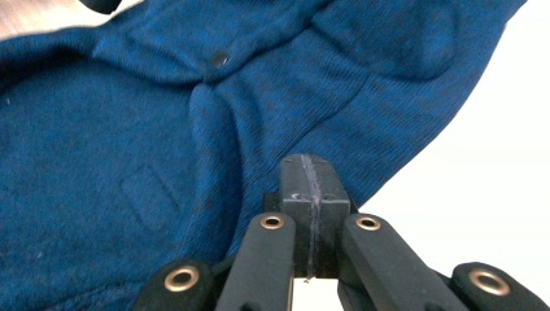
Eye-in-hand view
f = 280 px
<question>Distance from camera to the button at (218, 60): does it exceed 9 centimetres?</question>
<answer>Yes.</answer>
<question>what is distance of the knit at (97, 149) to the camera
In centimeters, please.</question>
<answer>15.6 centimetres.</answer>
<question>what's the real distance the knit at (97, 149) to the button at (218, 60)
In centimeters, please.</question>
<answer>8.5 centimetres.</answer>
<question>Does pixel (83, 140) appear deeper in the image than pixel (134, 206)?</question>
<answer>Yes.</answer>
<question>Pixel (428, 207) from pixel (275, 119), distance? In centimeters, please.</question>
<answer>8.5 centimetres.</answer>
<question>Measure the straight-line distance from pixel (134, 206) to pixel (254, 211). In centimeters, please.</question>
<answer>6.3 centimetres.</answer>
